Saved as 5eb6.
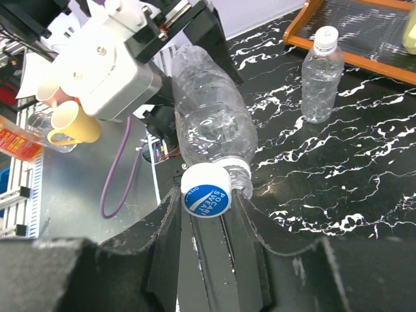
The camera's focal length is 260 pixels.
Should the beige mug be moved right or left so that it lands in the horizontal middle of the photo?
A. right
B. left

A.

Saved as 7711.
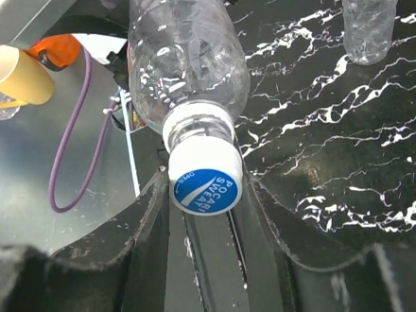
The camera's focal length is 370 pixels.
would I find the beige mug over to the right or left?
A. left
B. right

A.

